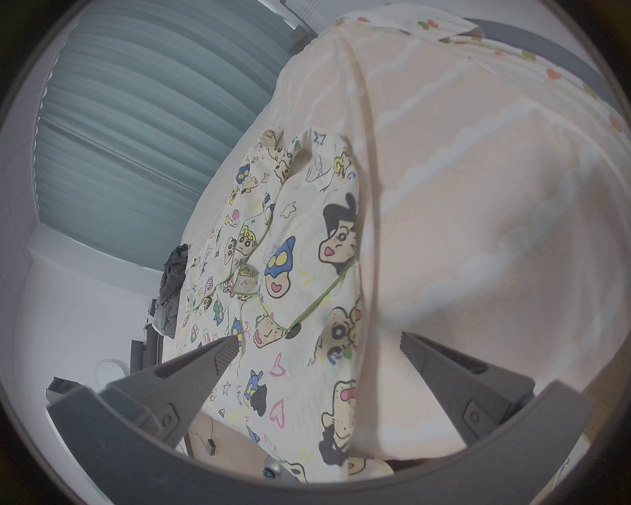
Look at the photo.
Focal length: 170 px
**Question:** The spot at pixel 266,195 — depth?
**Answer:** 24.2 cm

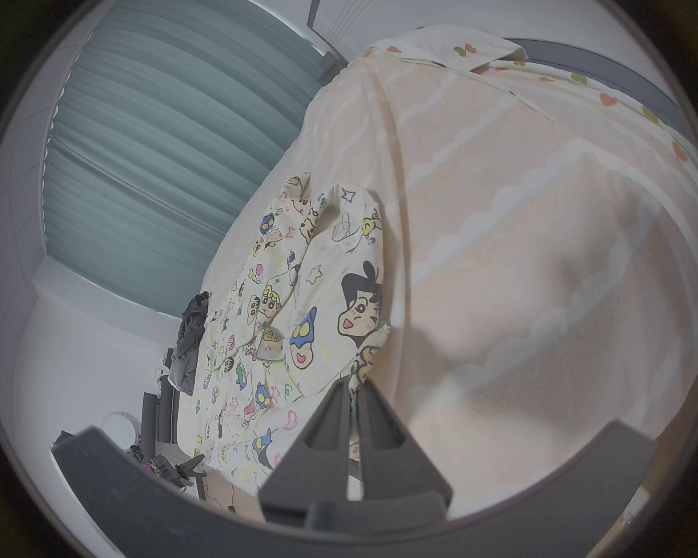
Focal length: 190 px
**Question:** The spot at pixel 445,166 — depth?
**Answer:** 13.4 cm

